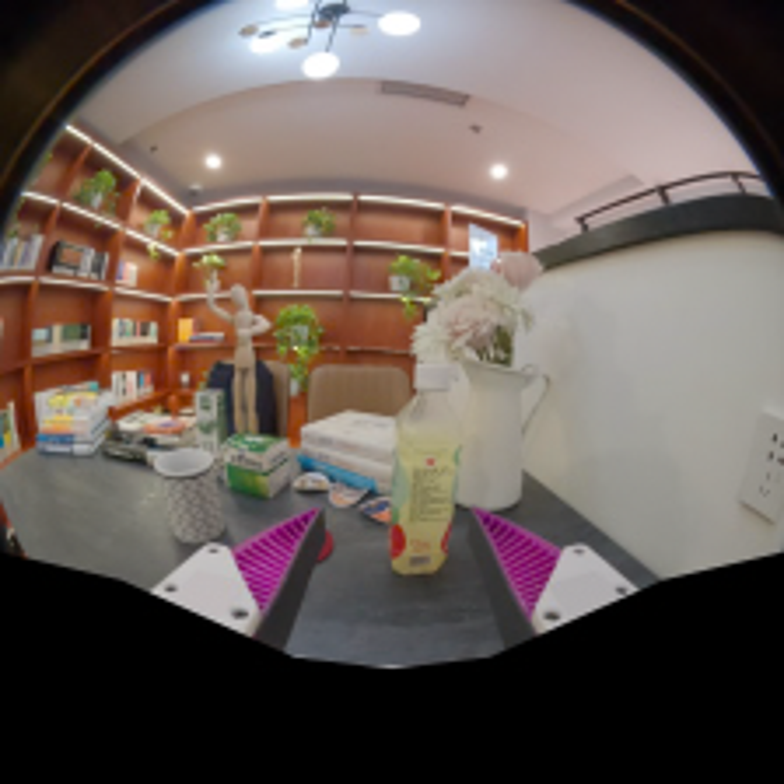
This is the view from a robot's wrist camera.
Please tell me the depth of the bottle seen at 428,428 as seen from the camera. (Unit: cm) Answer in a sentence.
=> The bottle seen at 428,428 sits about 25 centimeters away.
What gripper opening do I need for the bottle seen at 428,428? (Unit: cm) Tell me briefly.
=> 5 centimeters
